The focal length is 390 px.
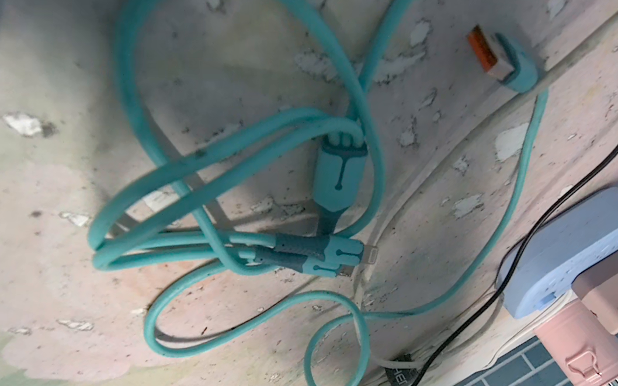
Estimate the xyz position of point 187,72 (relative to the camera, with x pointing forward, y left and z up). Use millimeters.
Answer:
(94, 26, 23)

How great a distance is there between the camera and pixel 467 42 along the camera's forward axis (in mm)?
122

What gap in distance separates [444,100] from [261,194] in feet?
0.221

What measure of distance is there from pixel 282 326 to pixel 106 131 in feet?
0.435

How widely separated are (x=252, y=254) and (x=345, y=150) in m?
0.047

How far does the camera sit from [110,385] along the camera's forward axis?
0.545 feet

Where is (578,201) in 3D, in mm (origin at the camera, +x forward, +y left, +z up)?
(258, -185, -6)

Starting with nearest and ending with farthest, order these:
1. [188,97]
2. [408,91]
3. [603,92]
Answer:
1. [188,97]
2. [408,91]
3. [603,92]

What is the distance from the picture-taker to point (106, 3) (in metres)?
0.080

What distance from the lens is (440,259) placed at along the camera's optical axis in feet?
0.741

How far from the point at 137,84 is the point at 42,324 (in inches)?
3.30

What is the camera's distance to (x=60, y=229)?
10.6cm

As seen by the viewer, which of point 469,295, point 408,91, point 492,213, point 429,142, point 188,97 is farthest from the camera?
point 469,295

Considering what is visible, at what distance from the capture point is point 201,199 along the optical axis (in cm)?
9.5

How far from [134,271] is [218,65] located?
6.9 cm

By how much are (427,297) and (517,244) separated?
72 mm

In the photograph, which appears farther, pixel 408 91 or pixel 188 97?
pixel 408 91

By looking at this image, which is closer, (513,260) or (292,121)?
(292,121)

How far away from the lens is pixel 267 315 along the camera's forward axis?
0.179 meters

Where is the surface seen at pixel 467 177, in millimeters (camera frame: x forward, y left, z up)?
(176, -72, 5)

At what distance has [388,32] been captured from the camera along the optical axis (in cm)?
10.5

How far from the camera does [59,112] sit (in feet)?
0.290

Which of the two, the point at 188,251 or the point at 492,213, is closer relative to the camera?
the point at 188,251
